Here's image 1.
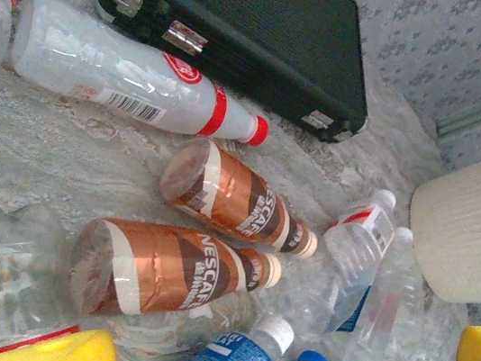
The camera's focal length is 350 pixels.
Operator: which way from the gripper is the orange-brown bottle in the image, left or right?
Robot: Left.
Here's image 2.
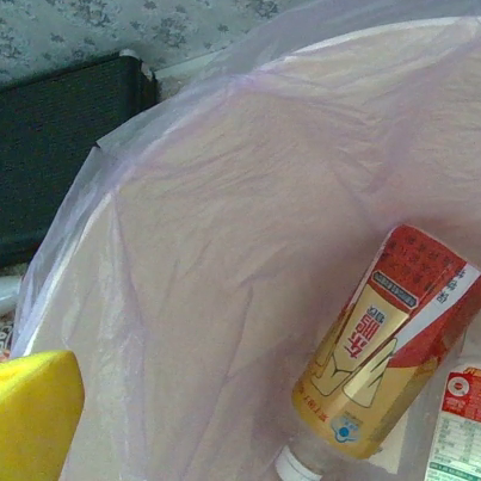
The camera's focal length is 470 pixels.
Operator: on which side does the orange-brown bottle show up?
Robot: Right.
